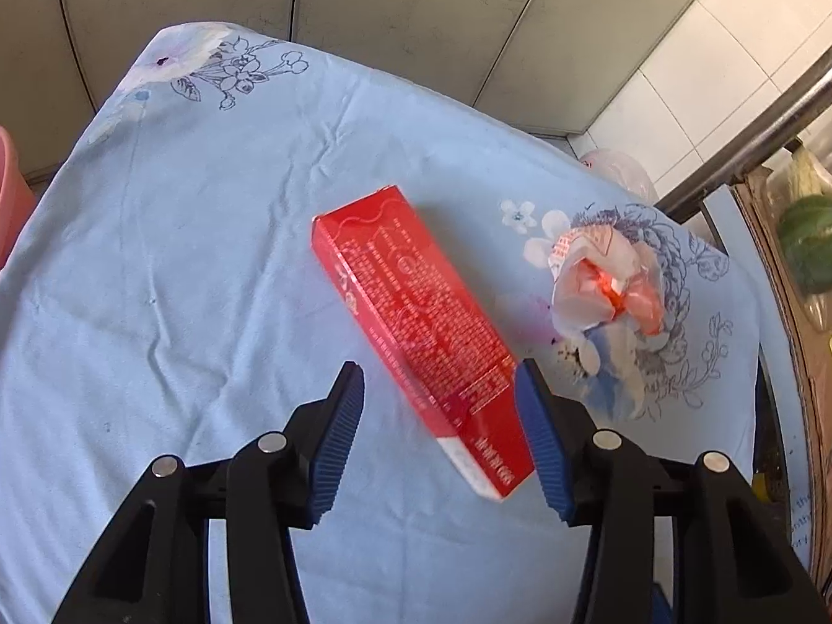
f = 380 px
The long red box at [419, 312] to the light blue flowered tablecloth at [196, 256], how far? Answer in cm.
10.5 cm
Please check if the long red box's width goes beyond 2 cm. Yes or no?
yes
